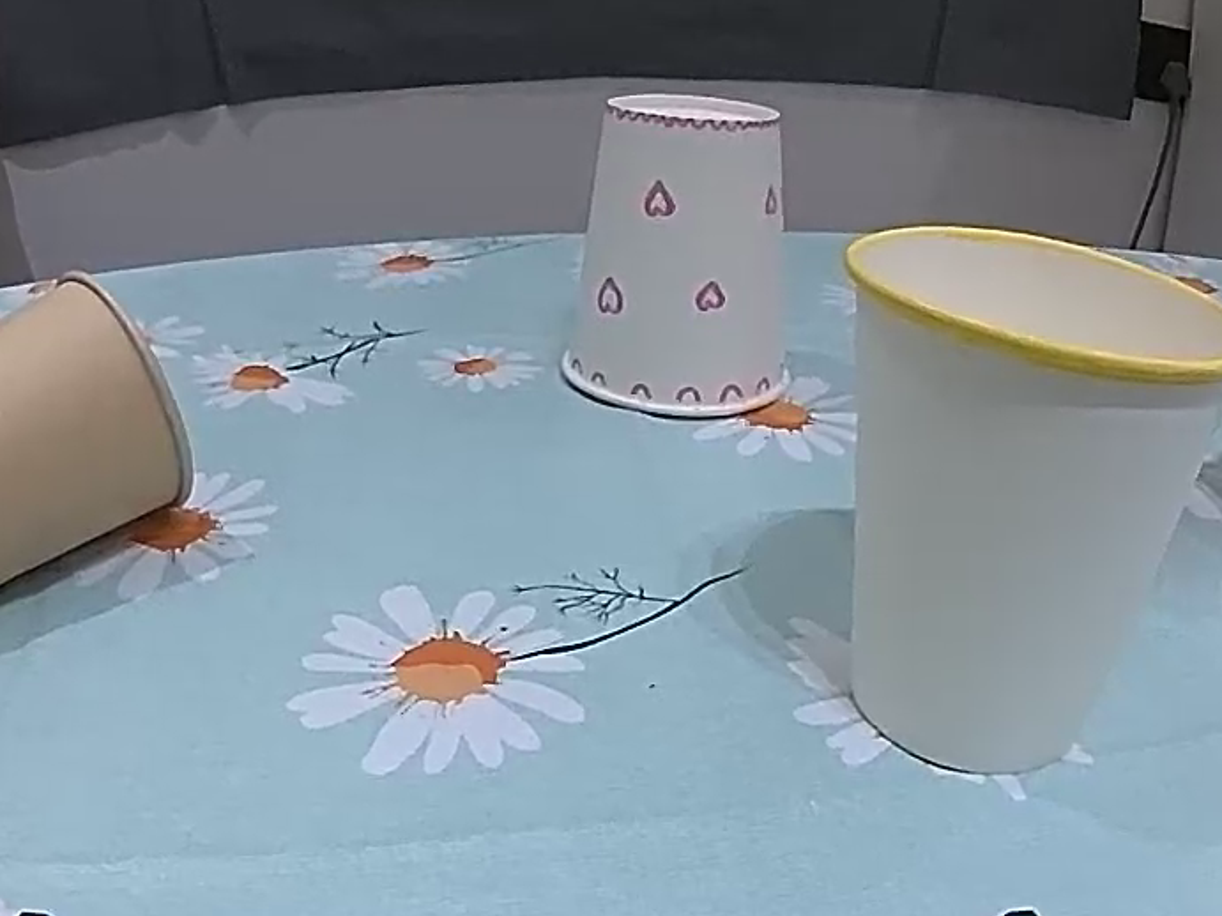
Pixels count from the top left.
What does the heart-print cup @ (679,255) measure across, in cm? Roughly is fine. Roughly 6 centimeters
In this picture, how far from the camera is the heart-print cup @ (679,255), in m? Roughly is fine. Roughly 0.30 meters
